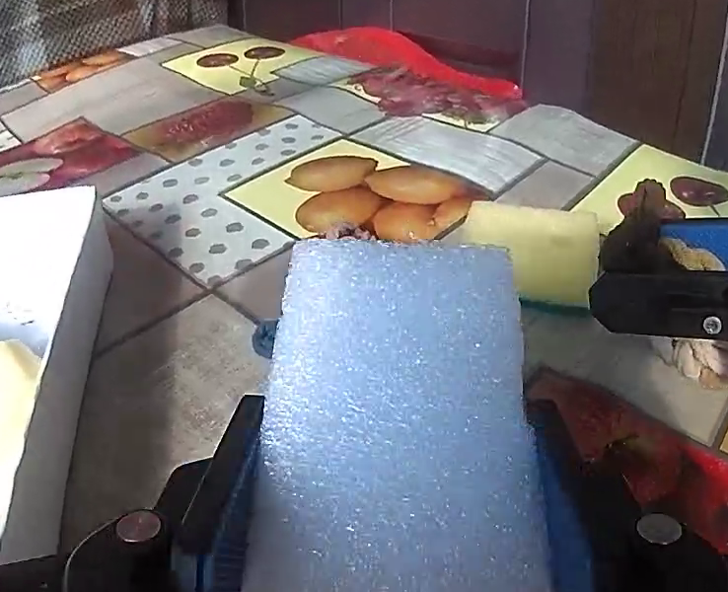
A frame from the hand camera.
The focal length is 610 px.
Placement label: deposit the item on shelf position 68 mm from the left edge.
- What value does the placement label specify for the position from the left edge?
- 68 mm
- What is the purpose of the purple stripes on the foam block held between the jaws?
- The foam block has no purple stripes; it is a plain pale colour.
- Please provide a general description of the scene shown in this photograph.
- A gripper with black and blue jaws holds a pale foam block above a table covered with a patterned cloth printed with fruit and polka dots. A yellow sponge lies behind the block, and part of a white box is visible on the left. Another dark gripper-like part appears on the right, and a red object rests at the far side of the table.
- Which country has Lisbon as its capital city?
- Portugal
- How far is the spot at pixel (135, 254) from where the picture was taken, in centimeters? Tell me briefly.
- Roughly 28.4 centimetres.
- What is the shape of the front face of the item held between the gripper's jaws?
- Roughly rectangular
